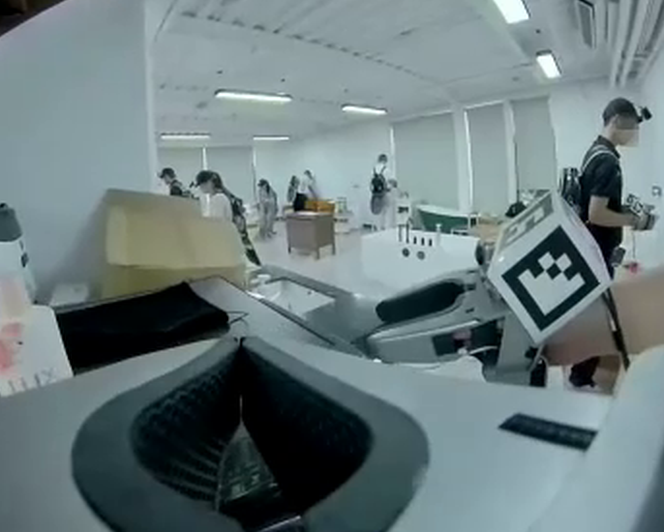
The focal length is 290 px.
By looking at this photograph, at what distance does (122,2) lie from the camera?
88.1cm

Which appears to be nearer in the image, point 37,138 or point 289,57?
point 37,138

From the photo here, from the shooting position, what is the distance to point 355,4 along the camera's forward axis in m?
1.963

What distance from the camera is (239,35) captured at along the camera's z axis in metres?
2.015

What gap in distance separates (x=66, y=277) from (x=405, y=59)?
426.5cm

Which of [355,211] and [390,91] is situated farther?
[355,211]

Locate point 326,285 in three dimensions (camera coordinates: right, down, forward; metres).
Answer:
(-0.029, 0.102, 1.591)

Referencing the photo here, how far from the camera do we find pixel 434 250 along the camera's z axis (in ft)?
11.310

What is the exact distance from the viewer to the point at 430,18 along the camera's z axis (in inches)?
89.91

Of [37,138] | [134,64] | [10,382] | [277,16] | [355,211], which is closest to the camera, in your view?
[10,382]

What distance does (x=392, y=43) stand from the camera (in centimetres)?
284.5

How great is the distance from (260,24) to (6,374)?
299.9cm

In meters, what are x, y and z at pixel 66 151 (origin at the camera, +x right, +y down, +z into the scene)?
(-1.261, -0.518, 0.943)

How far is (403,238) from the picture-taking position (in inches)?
148.71

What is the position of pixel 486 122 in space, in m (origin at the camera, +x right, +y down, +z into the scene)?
(3.044, -2.461, 5.112)

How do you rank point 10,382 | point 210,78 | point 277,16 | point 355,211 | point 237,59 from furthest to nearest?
point 355,211 → point 210,78 → point 237,59 → point 277,16 → point 10,382

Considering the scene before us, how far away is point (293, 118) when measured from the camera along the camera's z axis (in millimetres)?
4895

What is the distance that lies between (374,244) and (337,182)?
2270 millimetres

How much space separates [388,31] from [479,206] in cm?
393.1

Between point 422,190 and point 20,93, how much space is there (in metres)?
6.180

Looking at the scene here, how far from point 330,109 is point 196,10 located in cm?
345.2

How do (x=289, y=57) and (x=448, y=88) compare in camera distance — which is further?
(x=448, y=88)

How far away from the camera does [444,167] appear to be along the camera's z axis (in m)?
5.577
